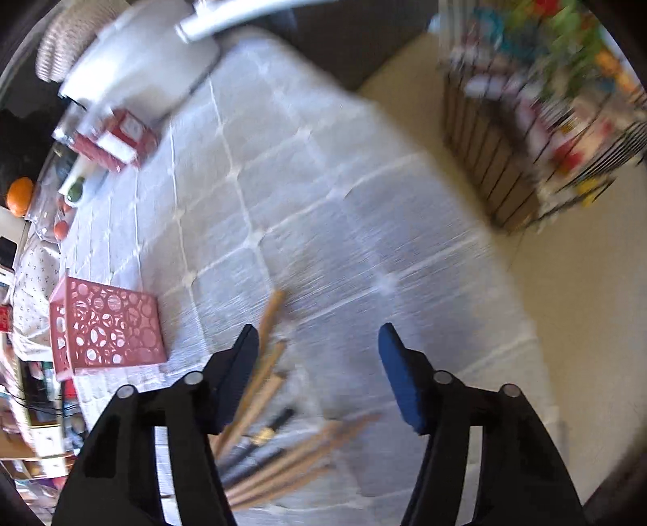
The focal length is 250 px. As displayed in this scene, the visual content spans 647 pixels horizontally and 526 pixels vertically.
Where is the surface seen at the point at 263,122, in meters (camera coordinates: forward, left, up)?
(0.206, 0.053, 0.139)

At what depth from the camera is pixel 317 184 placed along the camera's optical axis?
0.18 meters

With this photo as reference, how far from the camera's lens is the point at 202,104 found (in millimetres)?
246

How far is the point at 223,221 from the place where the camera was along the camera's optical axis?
7.72 inches

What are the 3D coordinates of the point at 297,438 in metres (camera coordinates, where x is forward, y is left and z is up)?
(0.142, 0.015, -0.118)

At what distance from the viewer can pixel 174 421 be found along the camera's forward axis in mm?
53

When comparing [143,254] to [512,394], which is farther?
[143,254]

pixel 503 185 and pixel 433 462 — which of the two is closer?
pixel 433 462

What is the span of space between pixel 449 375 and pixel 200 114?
34.5cm

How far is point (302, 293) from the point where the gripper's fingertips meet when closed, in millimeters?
41

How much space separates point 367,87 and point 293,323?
69.1cm

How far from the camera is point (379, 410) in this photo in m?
0.13

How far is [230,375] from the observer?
0.08 m

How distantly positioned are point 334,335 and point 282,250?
68 mm

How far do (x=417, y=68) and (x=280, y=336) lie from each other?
819 millimetres

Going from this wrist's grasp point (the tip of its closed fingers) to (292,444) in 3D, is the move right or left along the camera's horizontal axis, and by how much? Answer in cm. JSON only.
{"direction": "left", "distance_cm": 2.0}

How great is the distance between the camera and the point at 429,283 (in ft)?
0.46

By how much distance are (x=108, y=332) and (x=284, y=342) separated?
0.467ft

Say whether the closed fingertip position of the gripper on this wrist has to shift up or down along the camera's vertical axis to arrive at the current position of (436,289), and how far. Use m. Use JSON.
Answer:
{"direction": "up", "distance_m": 0.023}

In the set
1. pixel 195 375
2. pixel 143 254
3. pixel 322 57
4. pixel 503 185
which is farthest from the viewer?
pixel 322 57

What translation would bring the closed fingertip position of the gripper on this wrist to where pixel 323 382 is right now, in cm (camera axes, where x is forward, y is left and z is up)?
(1.7, -0.2, -3.6)

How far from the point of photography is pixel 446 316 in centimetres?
13.2

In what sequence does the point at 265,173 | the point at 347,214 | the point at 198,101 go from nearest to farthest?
the point at 347,214, the point at 265,173, the point at 198,101

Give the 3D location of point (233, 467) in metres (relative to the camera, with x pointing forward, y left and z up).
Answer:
(0.149, 0.072, -0.168)

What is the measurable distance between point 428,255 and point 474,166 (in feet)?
1.28

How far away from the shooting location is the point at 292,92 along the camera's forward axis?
204 millimetres

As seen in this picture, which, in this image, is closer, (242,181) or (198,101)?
(242,181)
